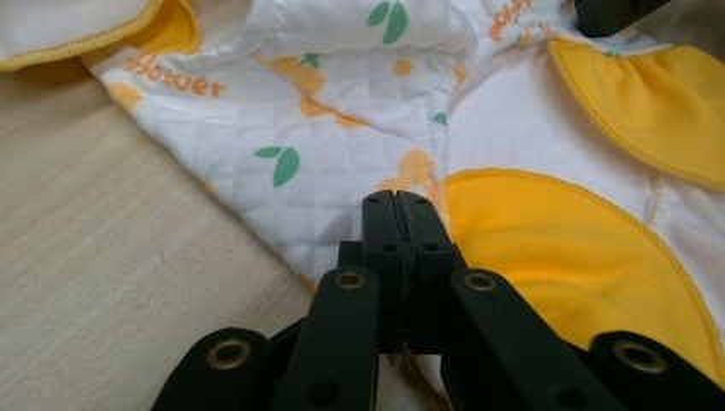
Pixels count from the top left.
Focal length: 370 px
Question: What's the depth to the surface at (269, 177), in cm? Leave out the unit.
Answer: 9.5

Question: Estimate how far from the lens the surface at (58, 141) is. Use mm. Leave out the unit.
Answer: 111

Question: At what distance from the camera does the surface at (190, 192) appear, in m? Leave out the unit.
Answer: 0.105

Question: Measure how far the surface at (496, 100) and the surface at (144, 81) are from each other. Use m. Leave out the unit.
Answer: 0.116

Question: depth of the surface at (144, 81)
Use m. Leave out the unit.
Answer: 0.101

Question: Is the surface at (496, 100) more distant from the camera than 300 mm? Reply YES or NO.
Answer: NO

